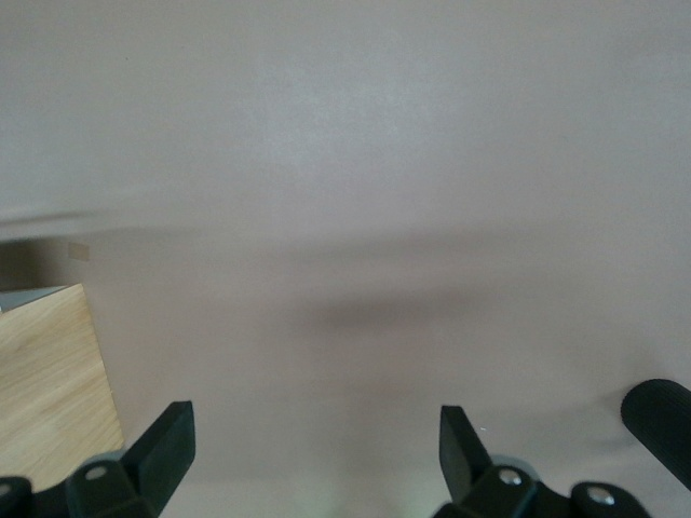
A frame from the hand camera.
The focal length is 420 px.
**Question:** the depth at the box located at (49, 377)?
(A) 96.2 centimetres
(B) 51.0 centimetres
**Answer:** B

**Question:** What's the distance from my viewpoint to the point at (120, 245)?
(A) 91.4 centimetres
(B) 148.4 centimetres
(C) 56.3 centimetres
(D) 241.0 centimetres
**Answer:** C

**Question:** What's the z-distance of the point at (373, 175) from the camera?
(A) 16.4 centimetres
(B) 53.2 centimetres
(C) 29.6 centimetres
**Answer:** B

**Question:** how far away is the point at (445, 348) from the camera in this shot
(A) 111.6 centimetres
(B) 58.3 centimetres
**Answer:** B

**Question:** What is the distance between the camera and the point at (506, 285)?
(A) 106.6 centimetres
(B) 29.4 centimetres
(C) 203.0 centimetres
(D) 55.9 centimetres
**Answer:** D

